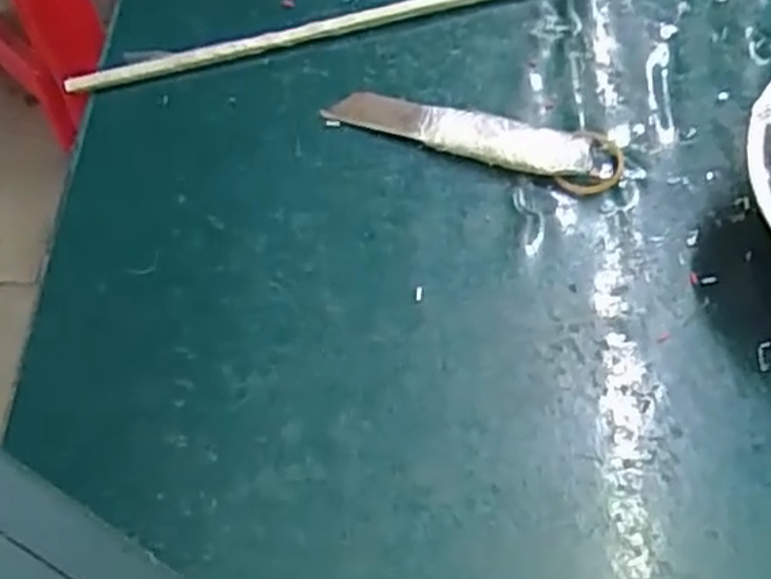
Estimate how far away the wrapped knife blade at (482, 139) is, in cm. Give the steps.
Edge pixels: (323, 109), (609, 172)
Physical span ≈ 11.5 cm
Apparent span = √((609 - 323)² + (172 - 109)²) = 293 px
Focal length ≈ 850 px
Depth = focal length × physical span / apparent span = 850 × 11.5 / 293 = 33.4 cm
